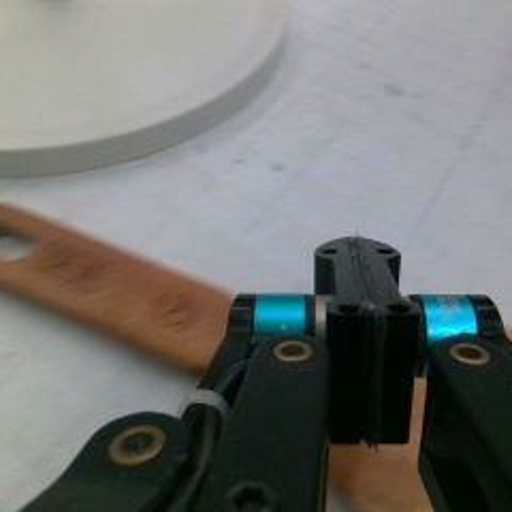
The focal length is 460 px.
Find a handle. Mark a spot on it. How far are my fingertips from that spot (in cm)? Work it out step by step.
Where the fingertips would meet: at (349, 282), depth ≈ 11.2 cm
Handle: at (141, 304), depth ≈ 12.7 cm
Ahead = object depth - fingertip depth = 12.7 - 11.2 = 1.5 cm
Right of the fingertips ≈ -5.6 cm
Down from the fingertips ≈ 0.7 cm
Total distance = √(ahead² + right² + down²) = √(1.5² + (-5.6)² + 0.7²) = 5.8 cm
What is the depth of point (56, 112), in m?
0.162
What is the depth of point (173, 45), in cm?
19.2
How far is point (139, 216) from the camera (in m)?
0.154
